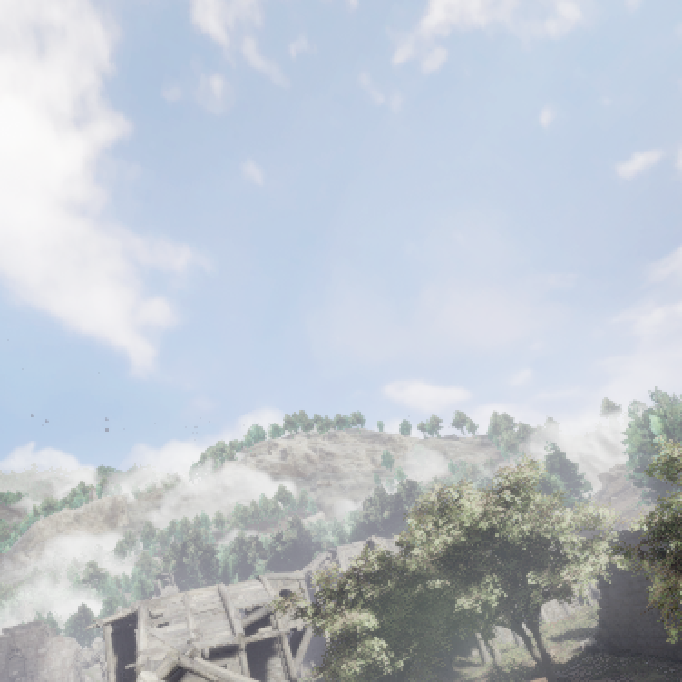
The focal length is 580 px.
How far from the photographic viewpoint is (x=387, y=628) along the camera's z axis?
71.5ft

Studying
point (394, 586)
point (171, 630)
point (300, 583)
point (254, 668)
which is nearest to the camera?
point (394, 586)

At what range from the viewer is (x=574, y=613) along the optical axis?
37048 millimetres

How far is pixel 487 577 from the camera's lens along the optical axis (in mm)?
20699

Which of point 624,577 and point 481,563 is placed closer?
point 481,563

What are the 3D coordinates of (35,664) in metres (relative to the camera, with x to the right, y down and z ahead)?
(-30.59, 32.88, 49.62)

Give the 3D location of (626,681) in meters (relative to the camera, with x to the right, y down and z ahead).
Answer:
(9.96, 12.33, 20.61)

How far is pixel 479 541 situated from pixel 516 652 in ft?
38.3

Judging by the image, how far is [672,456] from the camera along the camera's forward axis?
518 inches

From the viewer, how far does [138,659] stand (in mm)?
23541

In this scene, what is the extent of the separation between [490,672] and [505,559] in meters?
13.8

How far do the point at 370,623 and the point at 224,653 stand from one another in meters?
8.74

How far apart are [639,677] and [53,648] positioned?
177ft

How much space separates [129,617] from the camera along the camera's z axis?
101 feet

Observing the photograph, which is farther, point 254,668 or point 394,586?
point 254,668

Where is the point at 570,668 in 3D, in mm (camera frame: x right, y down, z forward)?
(9454, 14027, 24089)

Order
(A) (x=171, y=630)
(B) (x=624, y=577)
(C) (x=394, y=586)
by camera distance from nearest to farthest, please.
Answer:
(C) (x=394, y=586), (B) (x=624, y=577), (A) (x=171, y=630)

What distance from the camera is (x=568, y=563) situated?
19.9 meters

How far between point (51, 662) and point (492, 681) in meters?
46.3

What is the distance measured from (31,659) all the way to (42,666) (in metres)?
1.35

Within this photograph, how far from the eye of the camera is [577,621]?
32.8 meters

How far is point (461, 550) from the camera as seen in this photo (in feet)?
72.1
